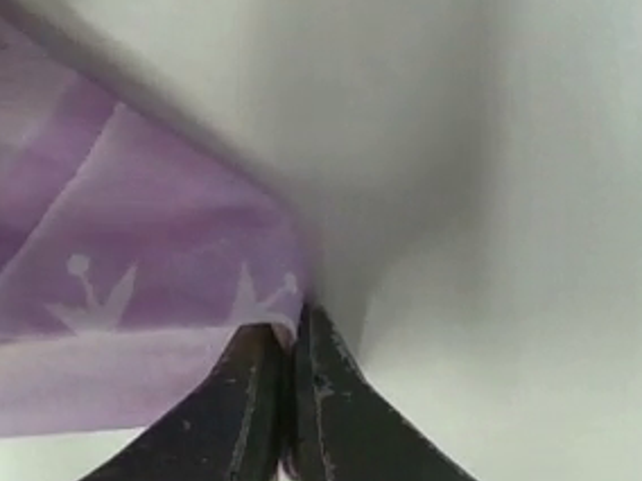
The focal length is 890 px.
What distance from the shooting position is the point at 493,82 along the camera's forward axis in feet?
0.361

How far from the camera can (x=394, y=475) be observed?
0.270 ft

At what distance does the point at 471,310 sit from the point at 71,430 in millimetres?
80

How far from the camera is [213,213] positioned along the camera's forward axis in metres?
0.131

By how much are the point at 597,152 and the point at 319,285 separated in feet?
0.153

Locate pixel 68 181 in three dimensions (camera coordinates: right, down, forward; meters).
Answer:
(-0.037, -0.009, 0.131)

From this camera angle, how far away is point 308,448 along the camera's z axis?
93mm

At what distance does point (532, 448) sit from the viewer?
0.155 meters

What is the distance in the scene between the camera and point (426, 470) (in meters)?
0.083

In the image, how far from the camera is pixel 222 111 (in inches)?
4.69

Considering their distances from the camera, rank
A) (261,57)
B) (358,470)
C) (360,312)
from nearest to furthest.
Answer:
(358,470) < (261,57) < (360,312)

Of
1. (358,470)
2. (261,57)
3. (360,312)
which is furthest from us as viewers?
(360,312)

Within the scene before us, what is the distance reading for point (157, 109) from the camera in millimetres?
122

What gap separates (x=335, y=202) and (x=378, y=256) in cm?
1.1

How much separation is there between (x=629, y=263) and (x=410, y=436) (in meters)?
0.050

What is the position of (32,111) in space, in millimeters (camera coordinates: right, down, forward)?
(-41, -18, 125)

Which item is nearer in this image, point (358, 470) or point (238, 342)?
point (358, 470)

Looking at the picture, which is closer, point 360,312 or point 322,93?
point 322,93

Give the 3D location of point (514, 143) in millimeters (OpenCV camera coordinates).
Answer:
(25, -13, 115)

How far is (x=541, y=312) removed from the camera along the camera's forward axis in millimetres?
132

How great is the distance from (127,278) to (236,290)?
0.056 ft
